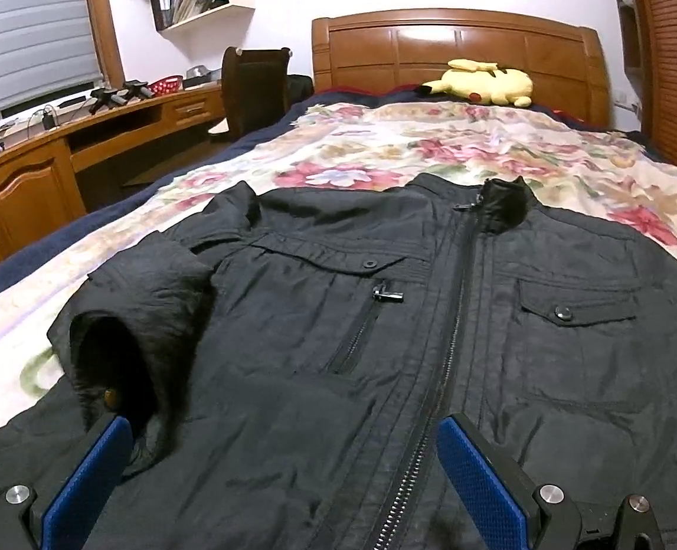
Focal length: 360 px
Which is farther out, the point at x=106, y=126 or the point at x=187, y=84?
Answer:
the point at x=187, y=84
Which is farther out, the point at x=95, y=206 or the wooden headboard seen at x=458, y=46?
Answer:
the wooden headboard seen at x=458, y=46
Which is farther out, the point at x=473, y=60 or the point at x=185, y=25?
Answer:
the point at x=185, y=25
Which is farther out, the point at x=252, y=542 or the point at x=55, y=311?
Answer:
the point at x=55, y=311
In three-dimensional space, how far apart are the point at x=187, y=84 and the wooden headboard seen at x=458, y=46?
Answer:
1.54 m
